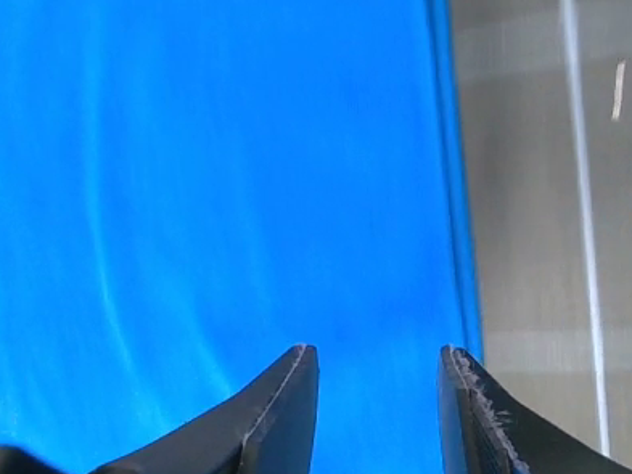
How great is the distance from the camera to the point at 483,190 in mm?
221

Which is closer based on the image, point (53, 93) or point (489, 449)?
point (489, 449)

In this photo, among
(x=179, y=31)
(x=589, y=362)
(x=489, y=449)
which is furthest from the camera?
(x=179, y=31)

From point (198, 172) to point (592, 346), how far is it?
0.541ft

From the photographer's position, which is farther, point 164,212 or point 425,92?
point 164,212

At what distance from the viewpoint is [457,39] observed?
0.214 meters

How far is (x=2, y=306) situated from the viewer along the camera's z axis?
326 millimetres

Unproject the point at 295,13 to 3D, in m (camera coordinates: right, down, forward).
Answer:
(-0.007, -0.078, 0.228)

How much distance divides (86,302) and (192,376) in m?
0.062

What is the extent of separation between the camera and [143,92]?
0.861 feet

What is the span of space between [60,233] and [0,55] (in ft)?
0.257

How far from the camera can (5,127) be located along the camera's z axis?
0.977 feet

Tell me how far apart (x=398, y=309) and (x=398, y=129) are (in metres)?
0.067

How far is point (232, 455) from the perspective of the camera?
8.0cm

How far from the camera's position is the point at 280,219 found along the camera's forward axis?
9.76 inches

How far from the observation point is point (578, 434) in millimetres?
225

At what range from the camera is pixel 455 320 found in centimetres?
22.8

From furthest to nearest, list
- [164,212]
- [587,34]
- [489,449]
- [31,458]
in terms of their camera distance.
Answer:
[164,212] → [587,34] → [489,449] → [31,458]

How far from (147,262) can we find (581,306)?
179 millimetres

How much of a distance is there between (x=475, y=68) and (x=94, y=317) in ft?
0.664

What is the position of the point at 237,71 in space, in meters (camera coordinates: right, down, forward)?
(-0.028, -0.061, 0.243)

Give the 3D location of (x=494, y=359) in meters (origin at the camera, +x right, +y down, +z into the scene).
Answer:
(0.068, 0.047, 0.233)
